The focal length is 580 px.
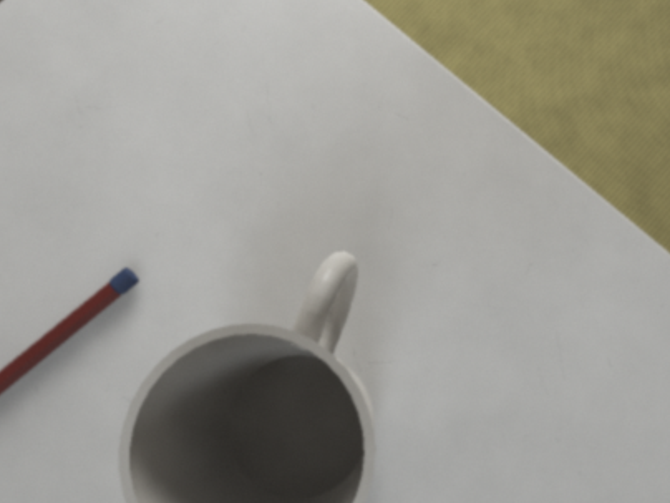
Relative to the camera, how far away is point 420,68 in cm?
31.0

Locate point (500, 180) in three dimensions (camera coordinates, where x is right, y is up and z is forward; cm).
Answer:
(8.4, 3.6, 29.3)

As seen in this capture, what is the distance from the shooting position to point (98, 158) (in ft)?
1.016

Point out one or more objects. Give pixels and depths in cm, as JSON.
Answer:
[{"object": "pencil", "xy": [45, 346], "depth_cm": 27.9}, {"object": "mug", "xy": [252, 444], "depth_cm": 26.6}]

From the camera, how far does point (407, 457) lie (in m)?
0.264

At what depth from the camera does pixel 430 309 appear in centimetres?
28.0

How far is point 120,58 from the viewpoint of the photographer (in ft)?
1.056

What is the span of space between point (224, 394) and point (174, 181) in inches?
4.54

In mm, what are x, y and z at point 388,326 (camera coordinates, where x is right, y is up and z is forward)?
(27, -37, 279)

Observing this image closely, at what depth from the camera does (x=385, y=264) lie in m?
0.286

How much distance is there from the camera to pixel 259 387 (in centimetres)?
27.2

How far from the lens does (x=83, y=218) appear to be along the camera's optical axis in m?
0.303
